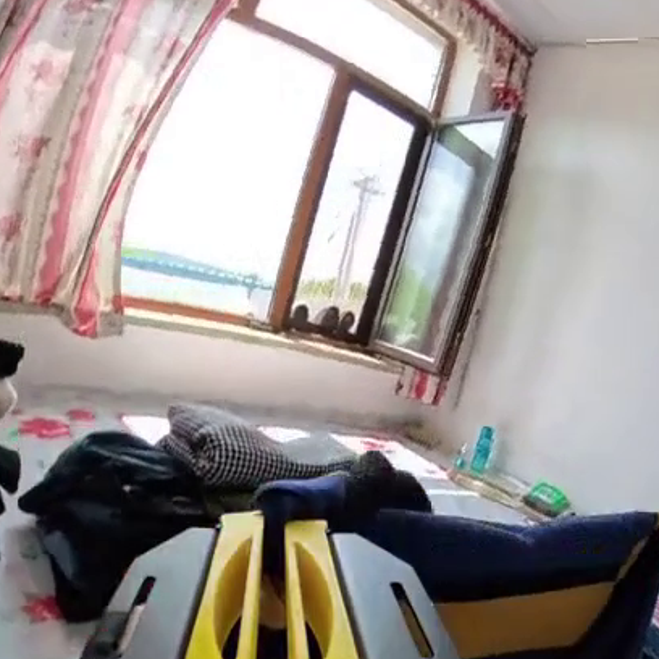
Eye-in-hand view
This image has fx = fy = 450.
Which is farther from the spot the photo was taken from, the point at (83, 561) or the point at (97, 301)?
The point at (97, 301)
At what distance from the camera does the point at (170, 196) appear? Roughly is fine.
About 7 feet
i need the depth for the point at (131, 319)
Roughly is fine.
About 6 feet
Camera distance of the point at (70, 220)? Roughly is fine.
About 6 feet
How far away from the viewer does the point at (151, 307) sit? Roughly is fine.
About 7 feet
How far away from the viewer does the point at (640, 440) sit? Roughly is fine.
About 6 feet
